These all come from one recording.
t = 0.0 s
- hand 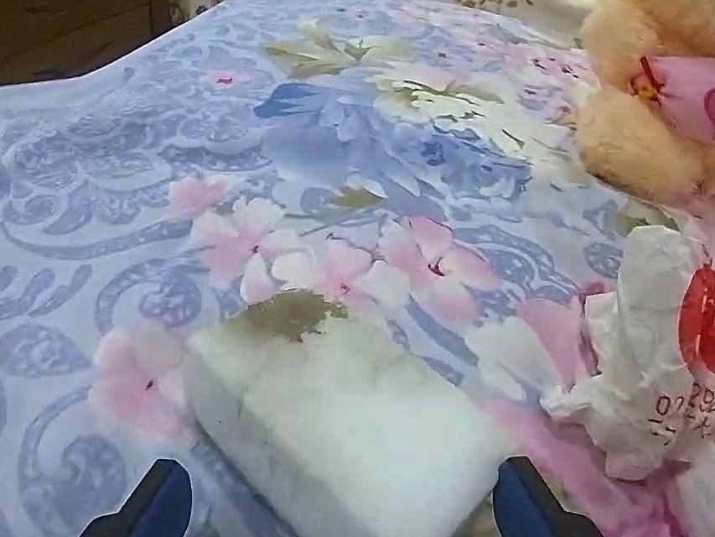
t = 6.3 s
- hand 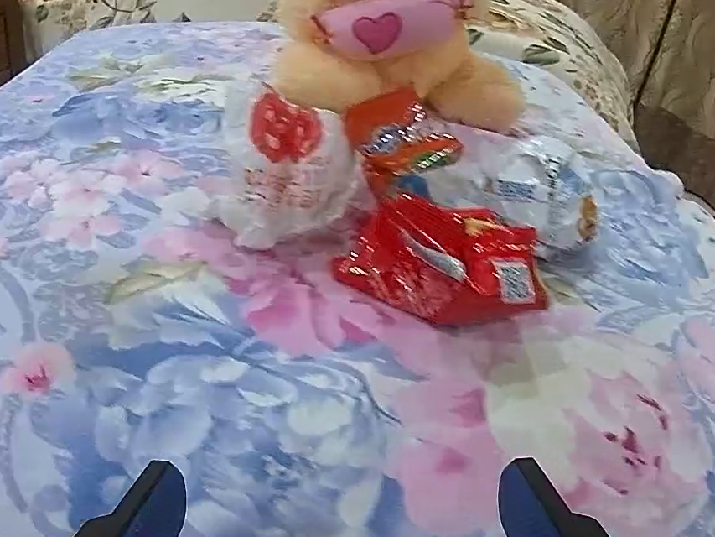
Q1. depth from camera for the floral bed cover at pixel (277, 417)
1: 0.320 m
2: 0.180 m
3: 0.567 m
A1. 2

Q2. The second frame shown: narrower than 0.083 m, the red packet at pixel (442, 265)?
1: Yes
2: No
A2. 1

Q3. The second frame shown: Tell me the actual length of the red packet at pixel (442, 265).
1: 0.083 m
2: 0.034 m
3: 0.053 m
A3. 1

